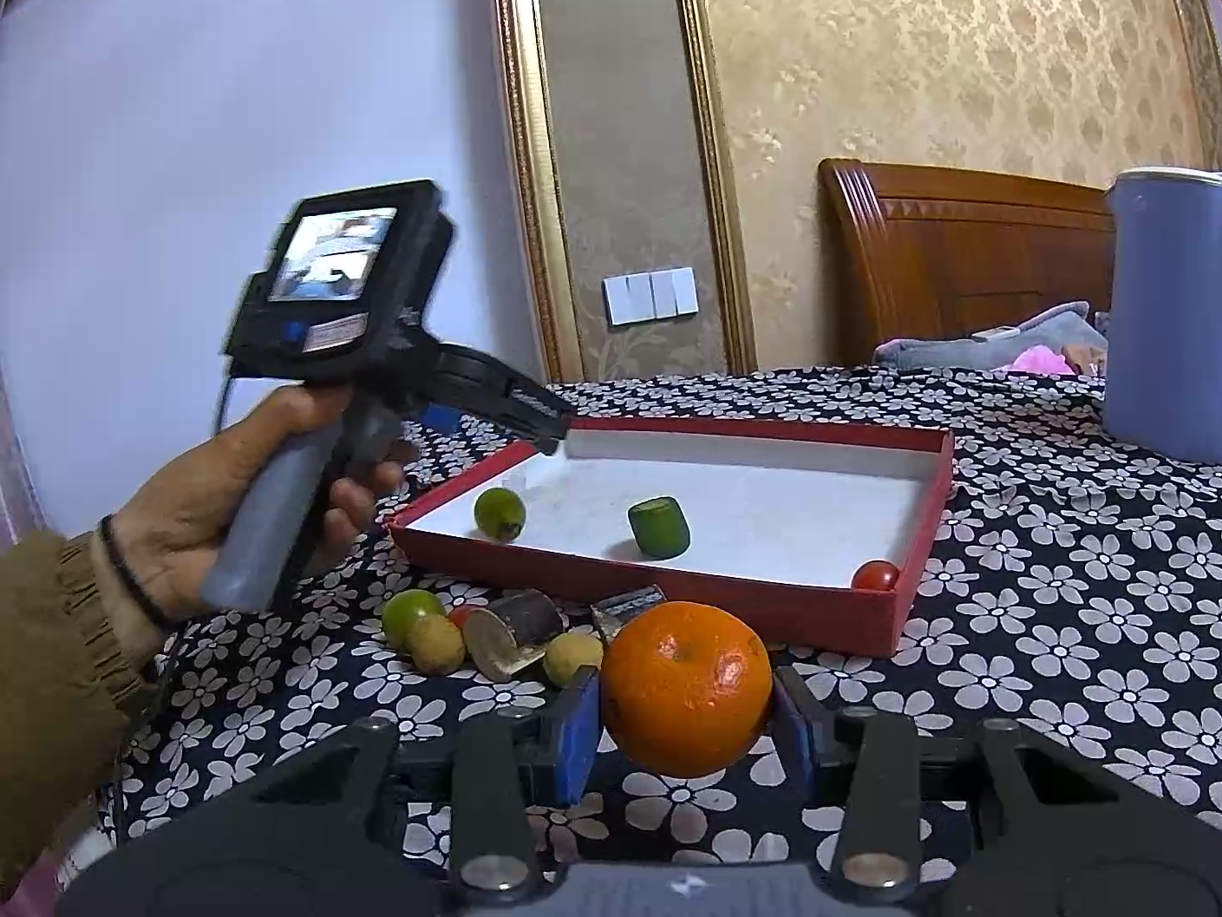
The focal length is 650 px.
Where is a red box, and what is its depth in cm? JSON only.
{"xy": [733, 451], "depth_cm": 46.2}
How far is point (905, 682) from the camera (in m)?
0.239
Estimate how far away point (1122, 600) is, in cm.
25.6
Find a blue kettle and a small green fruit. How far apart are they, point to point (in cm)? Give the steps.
Blue kettle: at (1186, 333), depth ~ 37.2 cm
Small green fruit: at (501, 514), depth ~ 38.8 cm
Difference in the image plane ~ 51.5 cm
Depth difference = 38.8 - 37.2 = 1.6 cm
Straight-line distance = sqrt(difference in the image plane**2 + depth difference**2) = sqrt(51.5**2 + 1.6**2) = 51.5 cm
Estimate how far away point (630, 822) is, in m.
0.186
